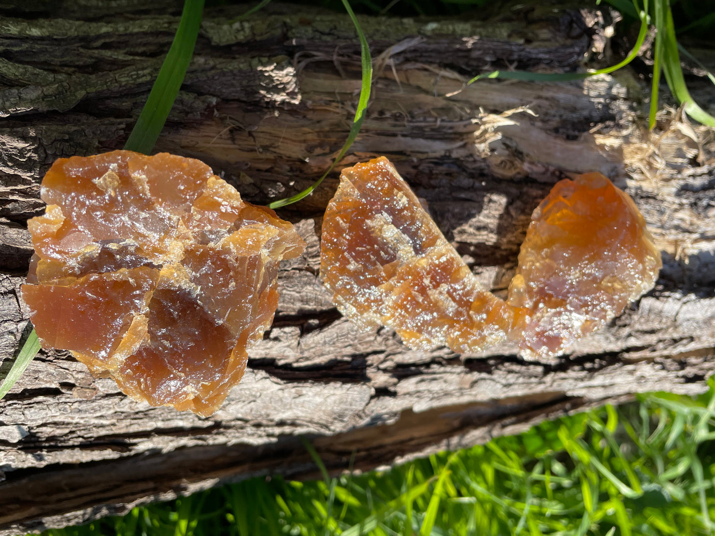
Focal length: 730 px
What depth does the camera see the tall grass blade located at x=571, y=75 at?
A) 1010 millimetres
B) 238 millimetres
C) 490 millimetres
B) 238 millimetres

